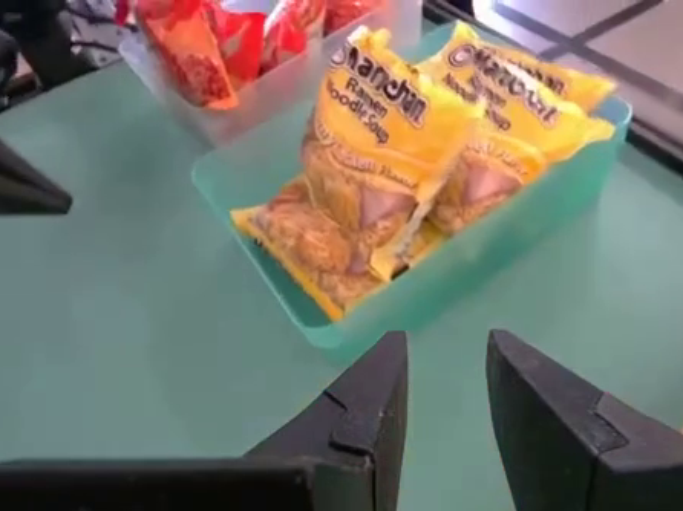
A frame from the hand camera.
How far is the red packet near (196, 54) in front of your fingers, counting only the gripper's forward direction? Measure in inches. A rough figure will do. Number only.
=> 12
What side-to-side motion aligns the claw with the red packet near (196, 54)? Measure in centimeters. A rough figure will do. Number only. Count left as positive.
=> 17
